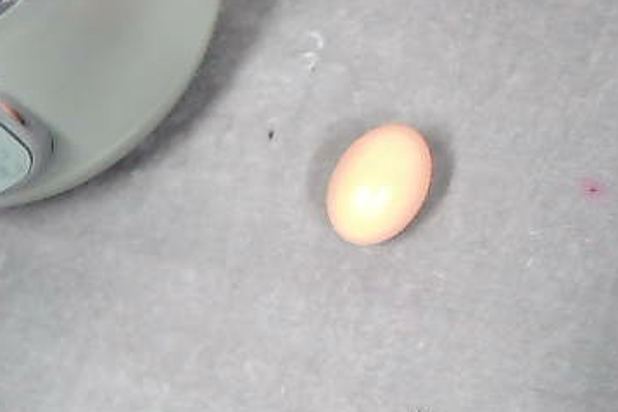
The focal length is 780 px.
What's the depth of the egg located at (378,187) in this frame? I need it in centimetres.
The depth is 35.1 centimetres.
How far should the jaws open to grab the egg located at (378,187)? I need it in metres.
Roughly 0.044 metres.
